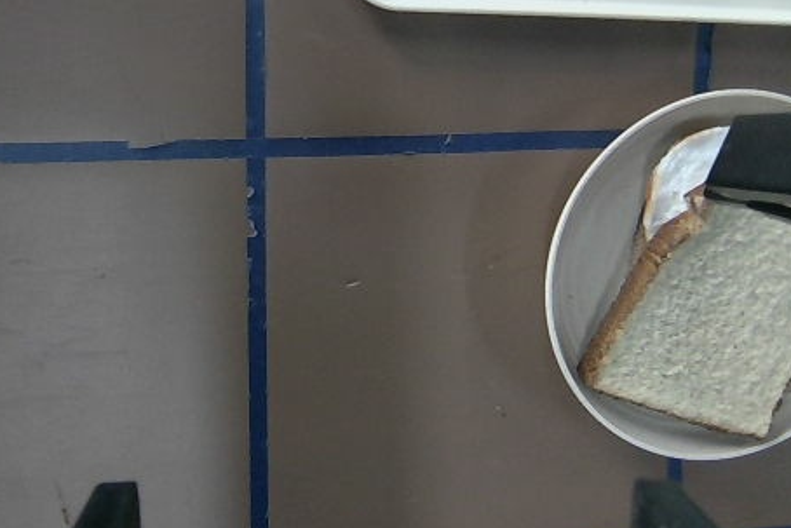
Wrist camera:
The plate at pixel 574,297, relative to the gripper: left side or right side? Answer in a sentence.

The lateral correction needed for the plate at pixel 574,297 is to the right.

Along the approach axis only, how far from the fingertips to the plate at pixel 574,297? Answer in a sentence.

Ignoring sideways offset, the plate at pixel 574,297 is ahead of the fingertips along the gripper's axis by 282 mm.

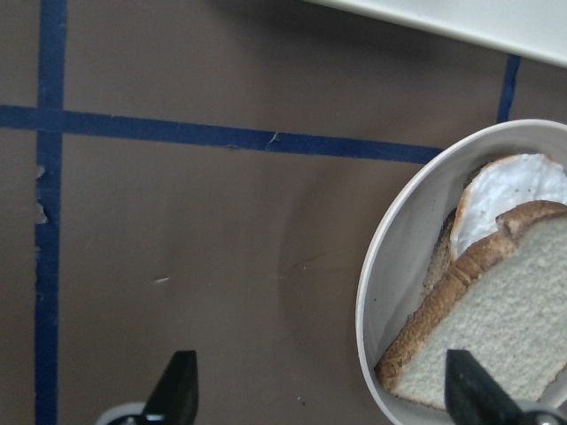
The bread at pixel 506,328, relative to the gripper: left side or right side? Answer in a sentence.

The lateral correction needed for the bread at pixel 506,328 is to the right.

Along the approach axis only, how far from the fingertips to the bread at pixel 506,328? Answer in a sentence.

Ignoring sideways offset, the bread at pixel 506,328 is ahead of the fingertips along the gripper's axis by 69 mm.

